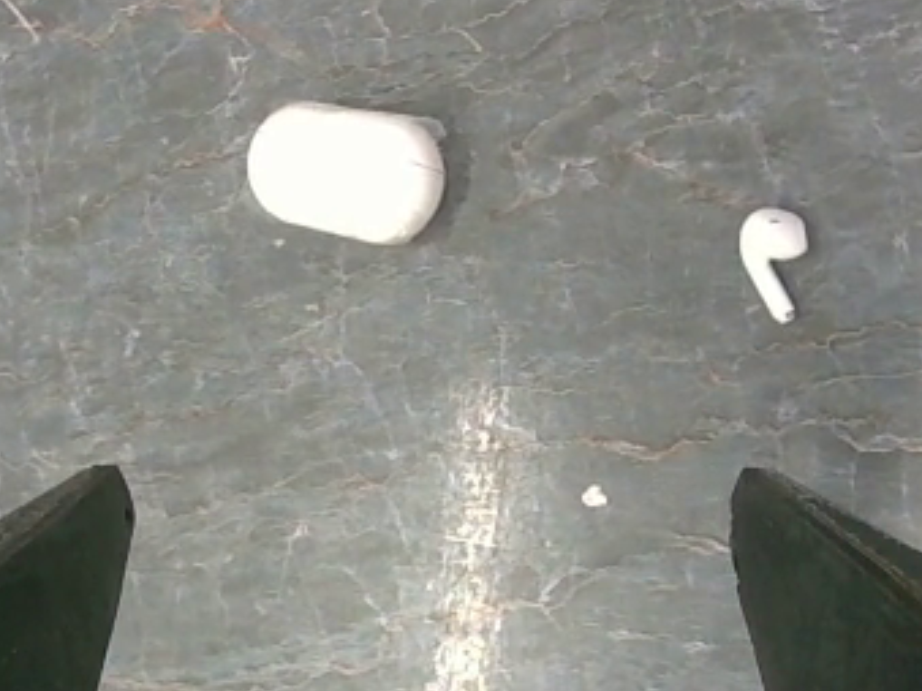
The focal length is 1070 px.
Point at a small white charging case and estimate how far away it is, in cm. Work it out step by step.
Position in the image: (346, 172)
Edge pixels: (337, 233), (355, 109)
Size in pixels = √((355 − 337)² + (233 − 109)²) = 125 px
Actual size ≈ 3.9 cm
Depth = focal length × actual size ÷ size in pixels = 1070 × 3.9 ÷ 125 = 33.4 cm
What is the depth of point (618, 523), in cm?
31.3
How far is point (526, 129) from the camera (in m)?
0.335
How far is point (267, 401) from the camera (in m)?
0.358
